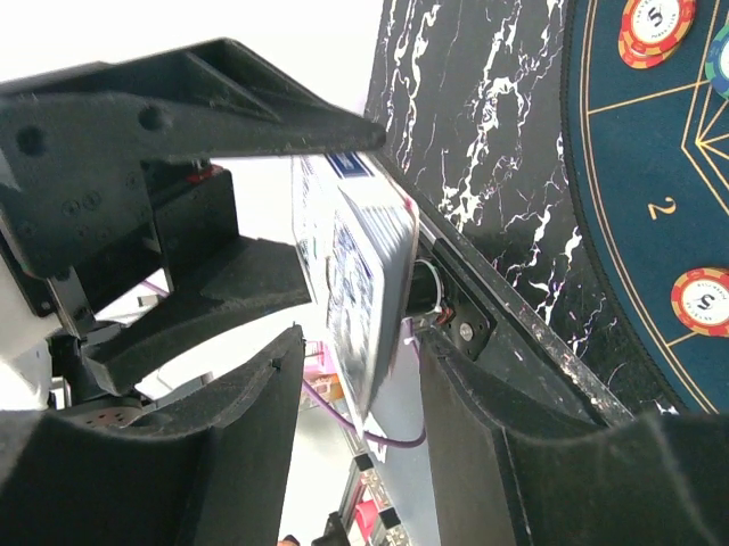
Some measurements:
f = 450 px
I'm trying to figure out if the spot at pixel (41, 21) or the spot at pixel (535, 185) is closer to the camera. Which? The spot at pixel (535, 185)
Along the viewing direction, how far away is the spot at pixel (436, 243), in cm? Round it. 53cm
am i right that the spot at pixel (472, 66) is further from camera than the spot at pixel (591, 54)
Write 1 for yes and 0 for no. 1
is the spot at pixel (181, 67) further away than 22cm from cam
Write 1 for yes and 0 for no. 0
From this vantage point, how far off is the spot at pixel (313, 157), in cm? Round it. 16cm
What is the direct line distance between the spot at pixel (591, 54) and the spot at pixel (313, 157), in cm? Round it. 25cm
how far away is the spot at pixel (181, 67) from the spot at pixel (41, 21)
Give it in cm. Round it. 45cm
